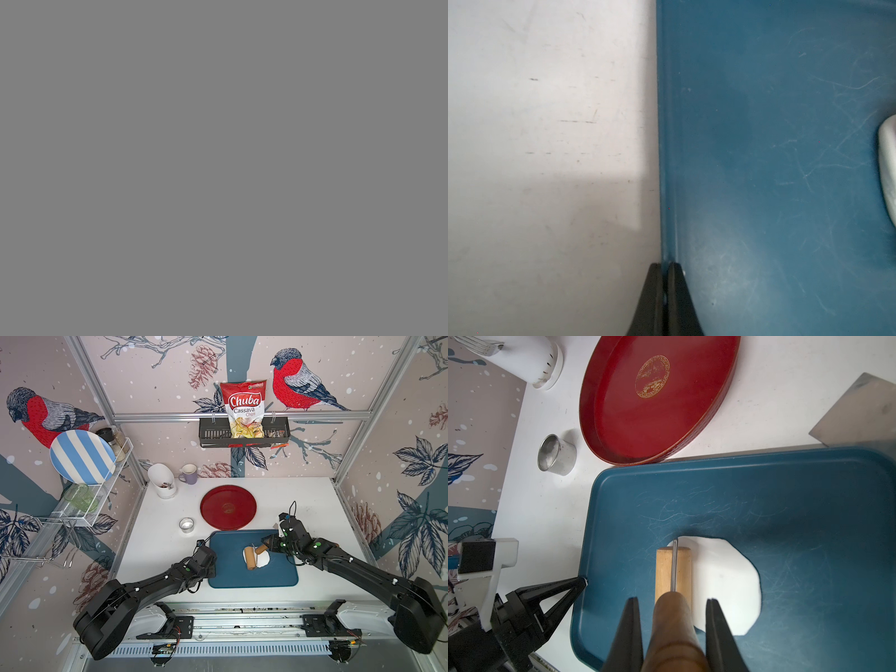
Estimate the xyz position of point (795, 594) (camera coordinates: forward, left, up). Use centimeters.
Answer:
(16.9, -11.7, -8.0)

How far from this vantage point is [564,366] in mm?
485

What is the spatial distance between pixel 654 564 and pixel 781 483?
18.0cm

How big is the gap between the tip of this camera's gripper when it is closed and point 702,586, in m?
0.127

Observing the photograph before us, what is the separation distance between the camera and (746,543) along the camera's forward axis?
198mm

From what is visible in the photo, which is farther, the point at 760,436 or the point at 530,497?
the point at 530,497

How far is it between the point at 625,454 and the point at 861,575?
0.323m

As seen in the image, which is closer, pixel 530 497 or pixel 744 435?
pixel 744 435

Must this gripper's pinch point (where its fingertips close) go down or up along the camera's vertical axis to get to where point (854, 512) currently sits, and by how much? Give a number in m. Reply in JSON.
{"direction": "up", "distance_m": 0.042}

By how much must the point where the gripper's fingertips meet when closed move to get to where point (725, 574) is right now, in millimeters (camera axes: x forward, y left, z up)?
(108, -50, -23)

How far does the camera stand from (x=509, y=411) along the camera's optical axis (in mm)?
617

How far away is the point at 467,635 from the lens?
229 mm

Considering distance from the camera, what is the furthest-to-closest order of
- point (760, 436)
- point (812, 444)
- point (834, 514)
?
point (760, 436) > point (812, 444) > point (834, 514)

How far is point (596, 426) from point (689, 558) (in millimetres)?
309

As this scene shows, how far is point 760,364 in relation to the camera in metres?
0.224

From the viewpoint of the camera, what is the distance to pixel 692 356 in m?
0.277

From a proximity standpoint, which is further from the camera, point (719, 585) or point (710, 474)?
point (710, 474)

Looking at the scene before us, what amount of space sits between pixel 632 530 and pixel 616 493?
6.7 cm

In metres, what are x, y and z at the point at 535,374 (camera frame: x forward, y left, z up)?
(0.470, 0.319, 0.284)

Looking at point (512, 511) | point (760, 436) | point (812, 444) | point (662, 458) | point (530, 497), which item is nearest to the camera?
point (812, 444)

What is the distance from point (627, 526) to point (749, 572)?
180mm

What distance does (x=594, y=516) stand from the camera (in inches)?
13.12

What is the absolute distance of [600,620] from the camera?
291 millimetres

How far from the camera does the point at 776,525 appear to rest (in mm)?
186

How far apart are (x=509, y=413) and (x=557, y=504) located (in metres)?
0.423

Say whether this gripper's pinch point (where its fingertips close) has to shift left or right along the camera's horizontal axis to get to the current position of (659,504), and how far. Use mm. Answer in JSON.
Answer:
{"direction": "left", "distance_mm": 24}

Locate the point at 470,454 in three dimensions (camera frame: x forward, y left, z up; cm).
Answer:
(55.6, 53.8, 12.3)
